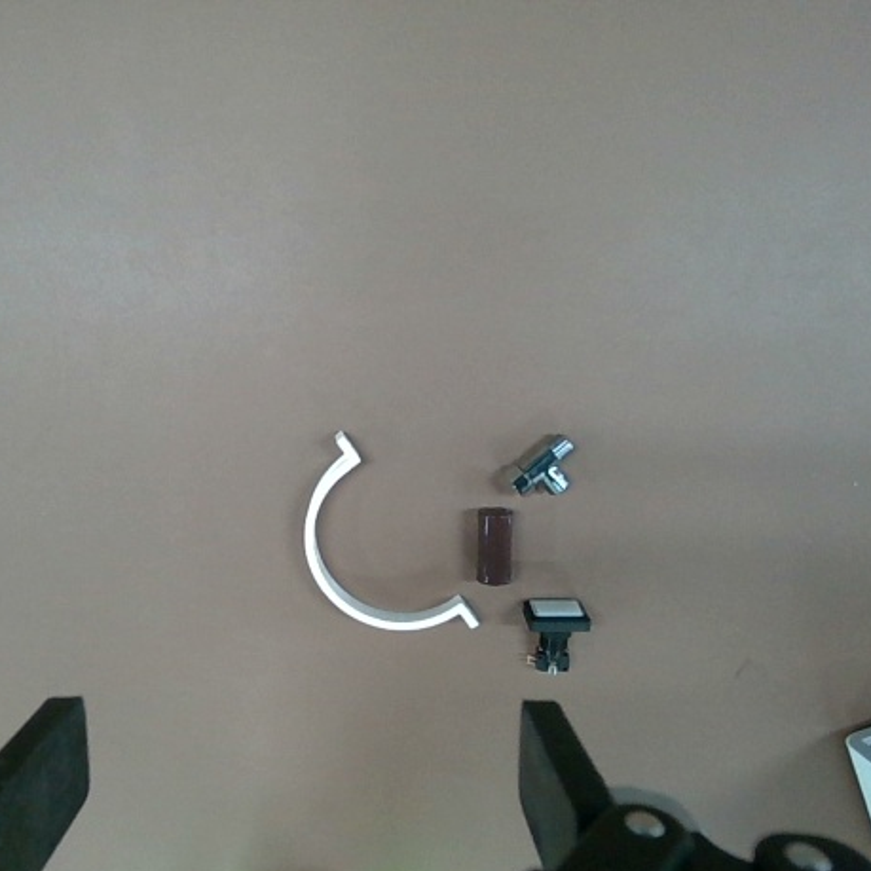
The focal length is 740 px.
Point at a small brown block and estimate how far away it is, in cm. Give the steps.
Position in the image: (494, 543)
Edges: (494, 507), (494, 585)
Size in the image = 585 - 507 = 78 px
Real size: about 6.5 cm
Distance from the camera = focal length * real size / size in the image = 740 * 6.5 / 78 = 61.7 cm
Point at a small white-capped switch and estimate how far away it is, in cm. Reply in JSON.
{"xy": [555, 623], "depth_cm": 61.0}
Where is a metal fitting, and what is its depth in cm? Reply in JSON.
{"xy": [543, 465], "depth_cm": 60.0}
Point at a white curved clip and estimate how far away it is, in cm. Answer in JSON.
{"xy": [323, 572], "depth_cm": 62.2}
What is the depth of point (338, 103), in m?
0.575
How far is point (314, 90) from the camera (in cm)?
57.4
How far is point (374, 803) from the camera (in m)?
0.675
